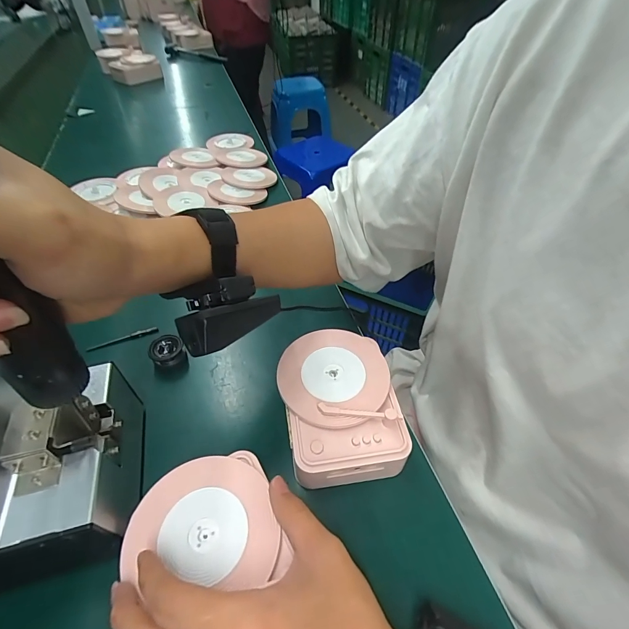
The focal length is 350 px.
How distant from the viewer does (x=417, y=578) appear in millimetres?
260

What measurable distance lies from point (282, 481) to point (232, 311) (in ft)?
0.425

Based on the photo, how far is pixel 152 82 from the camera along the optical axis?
1027 millimetres

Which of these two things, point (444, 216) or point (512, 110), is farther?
point (444, 216)

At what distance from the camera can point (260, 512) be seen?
24.8cm

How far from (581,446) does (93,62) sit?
140.1 cm

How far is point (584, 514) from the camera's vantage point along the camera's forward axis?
241 mm

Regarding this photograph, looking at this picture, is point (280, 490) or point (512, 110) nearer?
point (512, 110)

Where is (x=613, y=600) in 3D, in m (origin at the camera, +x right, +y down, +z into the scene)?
(0.202, 0.194, 0.236)

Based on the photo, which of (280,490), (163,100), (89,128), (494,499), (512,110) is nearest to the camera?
(512,110)

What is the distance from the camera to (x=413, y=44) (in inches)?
81.98

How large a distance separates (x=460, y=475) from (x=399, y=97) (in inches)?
100.38

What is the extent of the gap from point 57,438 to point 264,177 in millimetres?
536

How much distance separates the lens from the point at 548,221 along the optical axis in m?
0.195

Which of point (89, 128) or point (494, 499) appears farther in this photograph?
point (89, 128)

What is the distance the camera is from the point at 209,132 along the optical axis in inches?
31.44

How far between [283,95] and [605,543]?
1945 mm

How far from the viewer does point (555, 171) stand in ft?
0.611

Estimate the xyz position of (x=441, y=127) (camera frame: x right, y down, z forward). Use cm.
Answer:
(8.8, -13.0, 24.2)

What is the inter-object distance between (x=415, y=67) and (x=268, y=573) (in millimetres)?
2549

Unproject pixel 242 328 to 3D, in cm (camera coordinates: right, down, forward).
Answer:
(-5.0, 1.0, 24.2)

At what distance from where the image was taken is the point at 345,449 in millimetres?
285

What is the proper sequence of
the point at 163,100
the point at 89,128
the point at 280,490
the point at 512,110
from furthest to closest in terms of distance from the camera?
the point at 163,100
the point at 89,128
the point at 280,490
the point at 512,110
